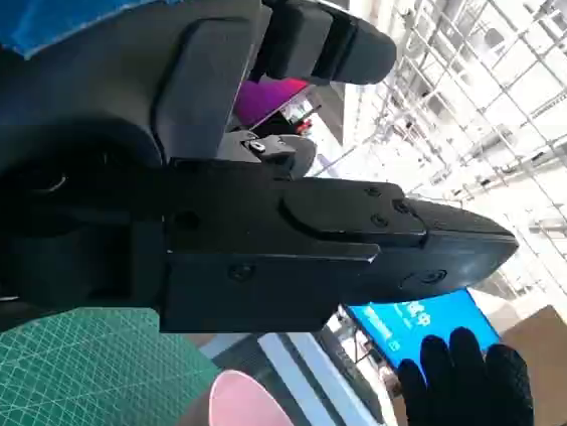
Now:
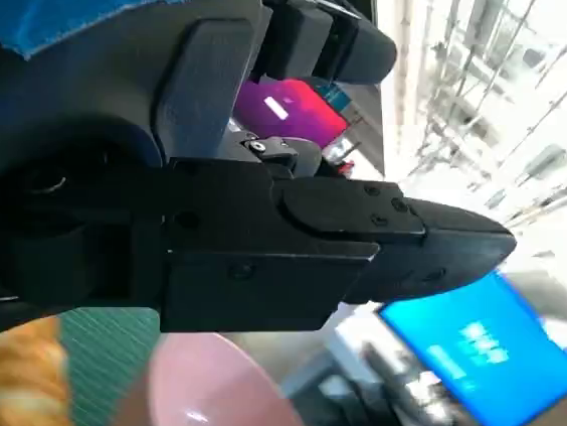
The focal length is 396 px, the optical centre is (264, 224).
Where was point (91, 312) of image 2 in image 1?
out of view
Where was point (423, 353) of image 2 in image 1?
[359, 314]
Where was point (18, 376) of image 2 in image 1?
out of view
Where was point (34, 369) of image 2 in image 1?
out of view
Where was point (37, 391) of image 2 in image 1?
out of view
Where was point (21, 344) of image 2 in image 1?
out of view
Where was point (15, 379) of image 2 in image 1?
out of view
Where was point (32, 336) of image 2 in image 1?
out of view
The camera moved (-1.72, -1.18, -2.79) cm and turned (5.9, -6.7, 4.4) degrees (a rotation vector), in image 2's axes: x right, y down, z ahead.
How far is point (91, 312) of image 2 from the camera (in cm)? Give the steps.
Match in image 1: out of view, so can't triangulate
Depth by eye ~ 38.6 cm
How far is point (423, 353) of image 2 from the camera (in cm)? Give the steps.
Match in image 1: (359, 314)
Lens distortion: small
Corrected for the turn = (359, 314) rotated by (-5.9, 6.7, -4.4) degrees = (422, 352)
Disparity in x = 422 - 423 = -1 px, too small to triangulate
Depth by eye ~ 113.3 cm
